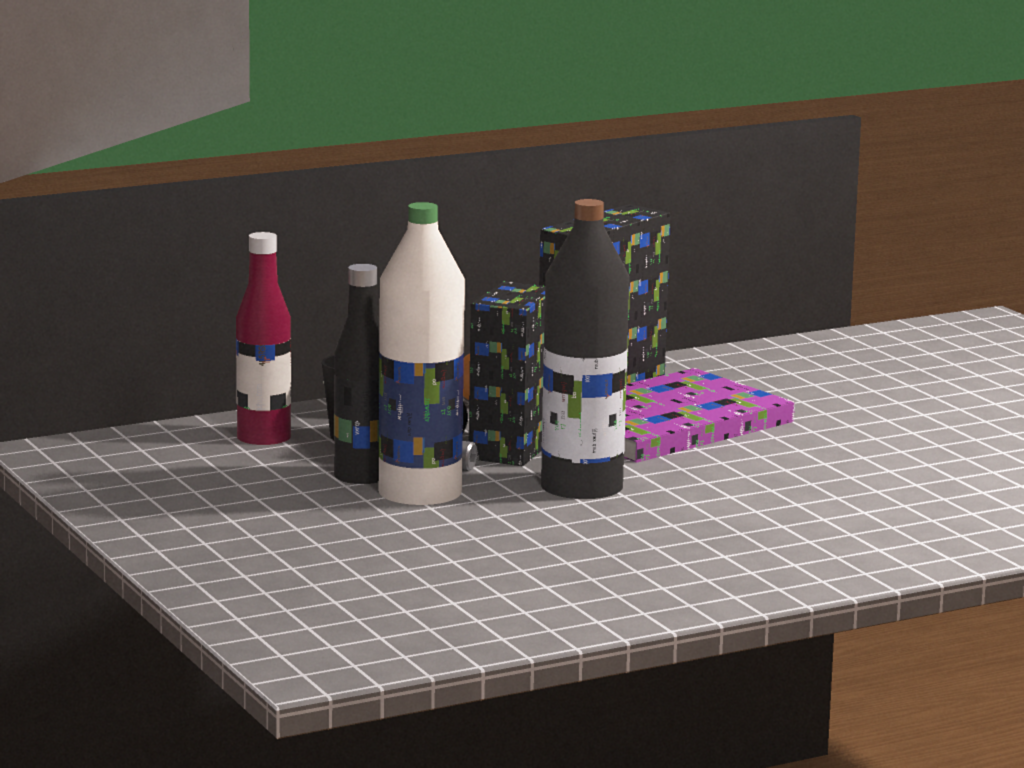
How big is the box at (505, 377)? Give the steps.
True size ≈ 19.9 cm
Edges: (505, 463), (507, 282)
Size in the image = √((507 - 505)² + (463 - 282)²) = 181 px
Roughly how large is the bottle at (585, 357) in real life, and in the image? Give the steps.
True size ≈ 31.8 cm
Edges: (582, 498), (589, 199)
Size in the image = √((589 - 582)² + (498 - 199)²) = 299 px
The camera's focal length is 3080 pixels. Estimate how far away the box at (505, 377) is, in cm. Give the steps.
Depth = focal length × true size / size in the image = 3080 × 19.9 / 181 = 338.6 cm
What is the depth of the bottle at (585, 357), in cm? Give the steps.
Depth = focal length × true size / size in the image = 3080 × 31.8 / 299 = 327.6 cm
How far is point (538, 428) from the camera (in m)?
3.376
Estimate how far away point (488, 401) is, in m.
3.338
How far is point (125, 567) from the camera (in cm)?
302.7
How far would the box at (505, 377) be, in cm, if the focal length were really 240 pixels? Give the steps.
Depth = focal length × true size / size in the image = 240 × 19.9 / 181 = 26.4 cm
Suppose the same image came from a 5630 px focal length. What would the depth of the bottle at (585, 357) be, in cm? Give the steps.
Depth = focal length × true size / size in the image = 5630 × 31.8 / 299 = 598.8 cm
